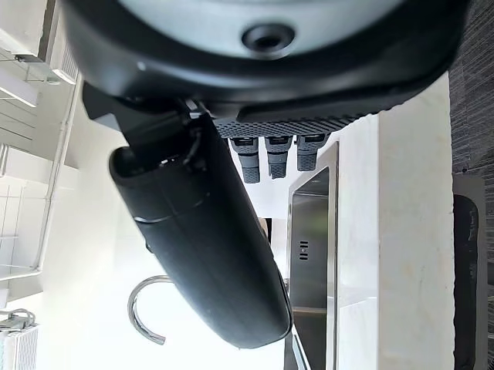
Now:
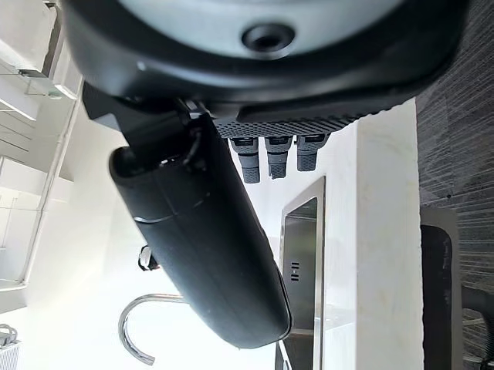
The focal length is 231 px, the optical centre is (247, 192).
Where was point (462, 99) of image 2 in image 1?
[481, 65]
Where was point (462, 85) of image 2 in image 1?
[481, 50]
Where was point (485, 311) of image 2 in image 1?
out of view
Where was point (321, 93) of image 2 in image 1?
on the gripper
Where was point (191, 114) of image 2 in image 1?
on the gripper
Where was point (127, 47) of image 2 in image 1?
on the gripper
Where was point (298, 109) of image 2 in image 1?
on the gripper
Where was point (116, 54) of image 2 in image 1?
on the gripper
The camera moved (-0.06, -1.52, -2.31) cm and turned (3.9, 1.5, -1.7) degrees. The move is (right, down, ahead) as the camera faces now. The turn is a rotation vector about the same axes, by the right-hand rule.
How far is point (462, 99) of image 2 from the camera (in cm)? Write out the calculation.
Match in image 1: (481, 65)
Lens distortion: too large to triangulate
Depth ≈ 90.1 cm
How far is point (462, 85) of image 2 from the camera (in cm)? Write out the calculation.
Match in image 1: (481, 50)
Lens distortion: too large to triangulate
Depth ≈ 90.4 cm
